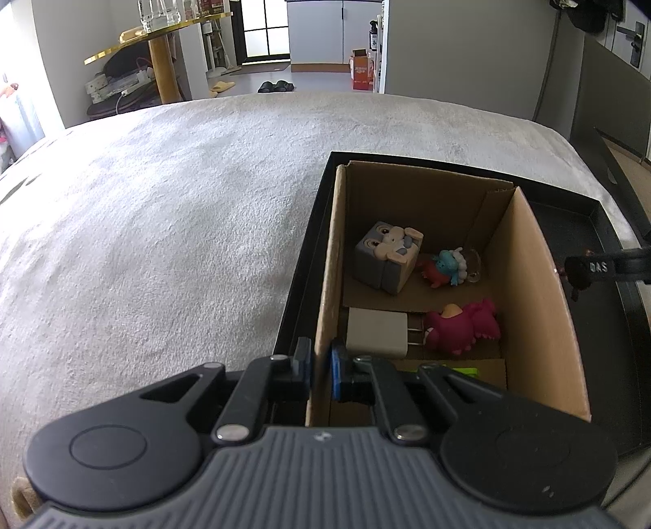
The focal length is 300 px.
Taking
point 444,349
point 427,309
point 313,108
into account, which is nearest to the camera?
point 444,349

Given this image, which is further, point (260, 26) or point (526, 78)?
point (260, 26)

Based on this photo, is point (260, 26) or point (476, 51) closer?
point (476, 51)

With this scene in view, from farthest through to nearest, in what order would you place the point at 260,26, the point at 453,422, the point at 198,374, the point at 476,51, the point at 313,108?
the point at 260,26, the point at 476,51, the point at 313,108, the point at 198,374, the point at 453,422

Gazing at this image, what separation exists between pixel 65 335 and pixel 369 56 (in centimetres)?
209.7

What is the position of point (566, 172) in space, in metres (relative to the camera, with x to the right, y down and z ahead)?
(0.455, -0.180, 0.398)

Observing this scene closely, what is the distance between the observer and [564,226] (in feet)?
0.97

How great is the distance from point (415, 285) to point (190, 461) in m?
0.22

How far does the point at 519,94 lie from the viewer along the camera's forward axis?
1141 mm

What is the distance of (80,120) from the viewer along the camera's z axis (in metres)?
1.02

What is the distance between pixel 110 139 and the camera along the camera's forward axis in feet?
1.82

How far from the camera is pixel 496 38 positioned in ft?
3.11

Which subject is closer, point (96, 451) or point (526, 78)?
point (96, 451)

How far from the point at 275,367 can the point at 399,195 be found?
0.17 metres

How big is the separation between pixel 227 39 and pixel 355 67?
1627 millimetres

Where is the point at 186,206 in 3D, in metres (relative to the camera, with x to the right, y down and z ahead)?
(-0.165, -0.077, 0.341)

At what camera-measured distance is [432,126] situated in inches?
19.53

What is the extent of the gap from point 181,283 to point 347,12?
258.3 cm

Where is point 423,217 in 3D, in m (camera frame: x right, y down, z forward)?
(0.082, -0.042, 0.231)

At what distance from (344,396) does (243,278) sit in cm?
19.1

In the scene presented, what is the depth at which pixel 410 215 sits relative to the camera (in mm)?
231

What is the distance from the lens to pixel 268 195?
0.34m

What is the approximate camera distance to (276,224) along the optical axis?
0.31 m
